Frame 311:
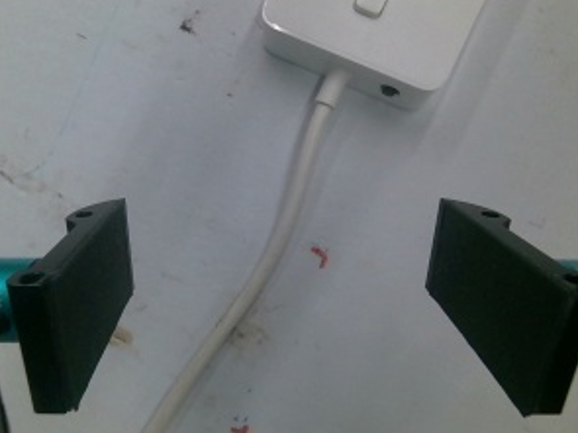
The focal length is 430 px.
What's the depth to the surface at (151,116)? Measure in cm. around 21.5 cm
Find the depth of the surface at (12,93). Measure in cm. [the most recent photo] around 21.6 cm
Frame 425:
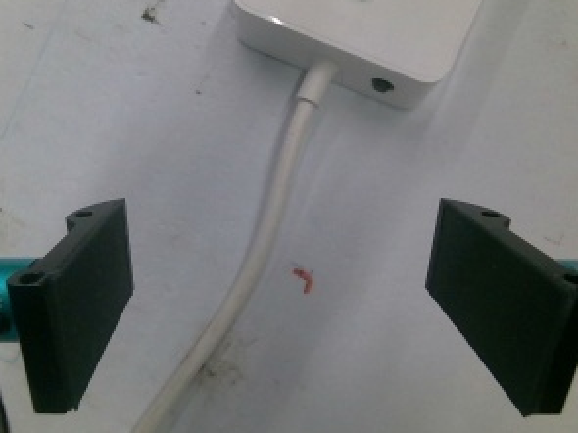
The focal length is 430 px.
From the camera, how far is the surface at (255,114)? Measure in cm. around 18.5 cm
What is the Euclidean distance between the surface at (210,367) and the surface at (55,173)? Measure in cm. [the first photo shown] around 13.0 cm
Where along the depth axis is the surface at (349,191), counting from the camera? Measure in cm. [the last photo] around 18.3 cm
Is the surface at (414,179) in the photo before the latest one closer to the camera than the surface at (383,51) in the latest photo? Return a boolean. false
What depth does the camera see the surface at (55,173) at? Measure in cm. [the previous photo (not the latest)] around 21.5 cm
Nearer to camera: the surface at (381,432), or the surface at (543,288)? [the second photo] the surface at (543,288)
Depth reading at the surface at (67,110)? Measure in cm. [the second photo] around 18.3 cm
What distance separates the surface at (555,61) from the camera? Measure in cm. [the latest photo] around 19.0 cm
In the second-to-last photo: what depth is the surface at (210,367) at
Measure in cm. around 21.0 cm
